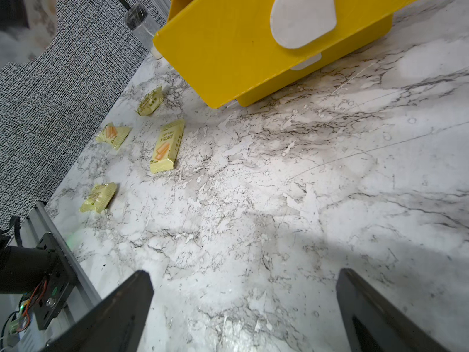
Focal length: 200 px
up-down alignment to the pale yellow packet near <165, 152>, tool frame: down by 2.9 centimetres
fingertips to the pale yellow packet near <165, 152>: 26.9 centimetres
